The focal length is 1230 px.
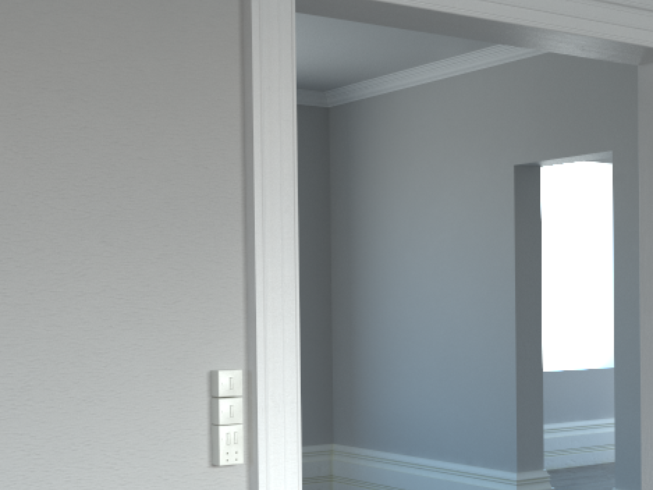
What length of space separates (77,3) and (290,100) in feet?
1.73

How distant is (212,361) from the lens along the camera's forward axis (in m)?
2.87

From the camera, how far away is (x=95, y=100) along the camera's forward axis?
9.06 feet

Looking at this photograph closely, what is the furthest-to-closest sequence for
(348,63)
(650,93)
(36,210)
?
(348,63) → (650,93) → (36,210)

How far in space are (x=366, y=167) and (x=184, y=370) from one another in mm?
5401

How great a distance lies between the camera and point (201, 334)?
2.86 m

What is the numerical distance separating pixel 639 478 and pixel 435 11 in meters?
3.48

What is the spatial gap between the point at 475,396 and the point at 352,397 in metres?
1.34

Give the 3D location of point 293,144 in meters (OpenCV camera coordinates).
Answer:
(-0.08, -0.24, 2.99)

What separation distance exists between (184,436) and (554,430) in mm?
7026

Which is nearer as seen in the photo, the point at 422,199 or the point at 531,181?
the point at 531,181

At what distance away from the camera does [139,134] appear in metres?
2.81

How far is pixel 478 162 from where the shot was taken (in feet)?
23.4

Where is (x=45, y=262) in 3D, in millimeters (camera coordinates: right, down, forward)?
(-584, 40, 2685)

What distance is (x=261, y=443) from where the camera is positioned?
2.88 meters

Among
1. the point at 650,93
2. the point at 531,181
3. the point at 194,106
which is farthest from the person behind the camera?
the point at 531,181

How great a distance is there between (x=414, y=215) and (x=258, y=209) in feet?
15.8

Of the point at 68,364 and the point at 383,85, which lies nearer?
the point at 68,364

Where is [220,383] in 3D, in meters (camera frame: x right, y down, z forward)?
(-0.24, 0.31, 2.83)

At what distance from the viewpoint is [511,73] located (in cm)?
689

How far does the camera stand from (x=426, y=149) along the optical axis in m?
7.57

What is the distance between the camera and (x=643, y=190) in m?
3.88

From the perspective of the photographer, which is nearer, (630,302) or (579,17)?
(579,17)
